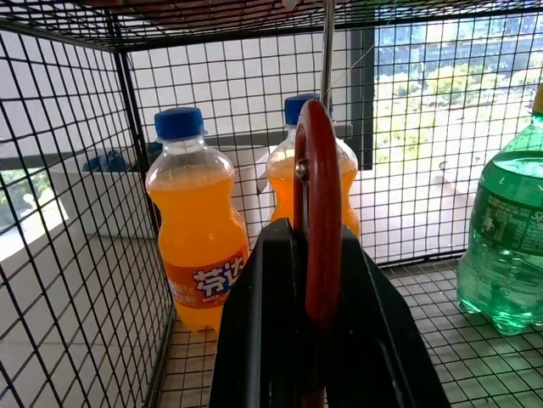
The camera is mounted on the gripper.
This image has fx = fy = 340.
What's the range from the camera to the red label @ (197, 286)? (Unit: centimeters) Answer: about 21.8 centimeters
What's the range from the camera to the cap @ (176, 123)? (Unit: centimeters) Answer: about 19.5 centimeters
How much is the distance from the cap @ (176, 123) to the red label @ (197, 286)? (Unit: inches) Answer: about 4.1 inches
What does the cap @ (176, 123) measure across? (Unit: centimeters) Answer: about 1.8 centimeters
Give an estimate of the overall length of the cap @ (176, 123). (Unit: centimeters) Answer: about 2.8 centimeters
